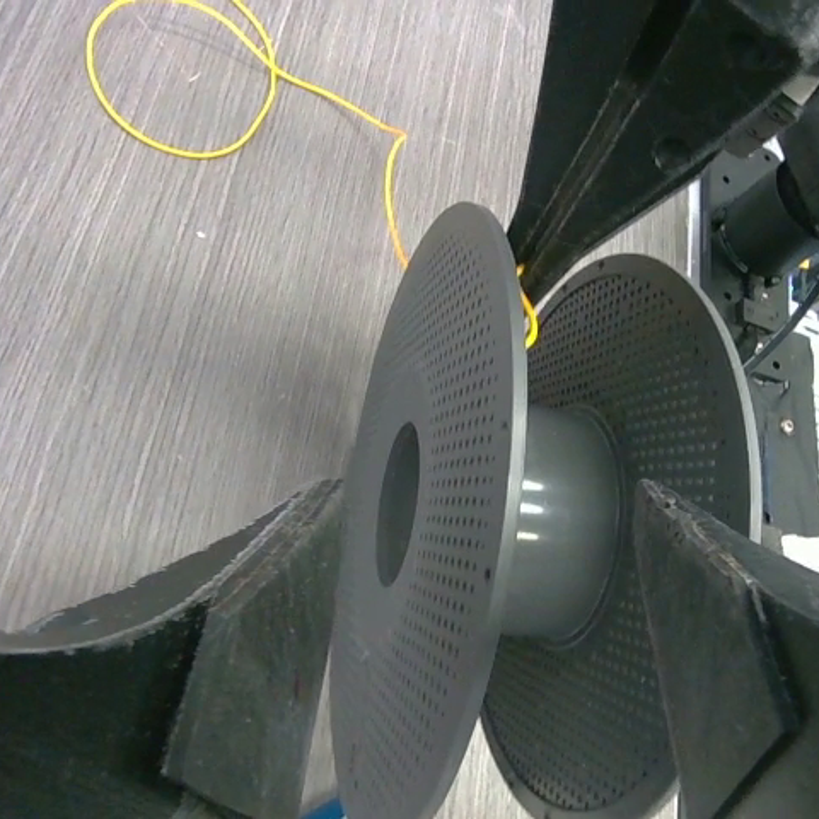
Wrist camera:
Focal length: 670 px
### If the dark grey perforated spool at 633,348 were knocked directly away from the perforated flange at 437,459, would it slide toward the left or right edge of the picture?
right

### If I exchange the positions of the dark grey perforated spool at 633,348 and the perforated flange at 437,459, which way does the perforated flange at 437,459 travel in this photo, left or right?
right

